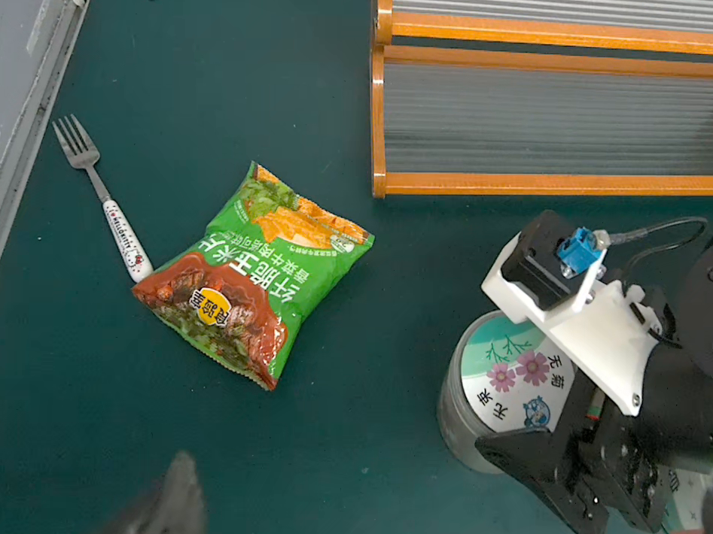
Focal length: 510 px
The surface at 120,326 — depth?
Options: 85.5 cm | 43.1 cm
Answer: 43.1 cm
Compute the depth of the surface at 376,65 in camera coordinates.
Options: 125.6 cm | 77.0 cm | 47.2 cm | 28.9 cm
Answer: 47.2 cm
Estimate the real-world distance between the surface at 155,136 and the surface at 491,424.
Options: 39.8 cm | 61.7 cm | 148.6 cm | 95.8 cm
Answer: 39.8 cm
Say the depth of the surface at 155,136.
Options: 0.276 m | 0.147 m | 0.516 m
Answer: 0.516 m
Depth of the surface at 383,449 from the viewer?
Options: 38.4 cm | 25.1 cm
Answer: 38.4 cm
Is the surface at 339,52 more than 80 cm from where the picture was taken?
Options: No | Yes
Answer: No
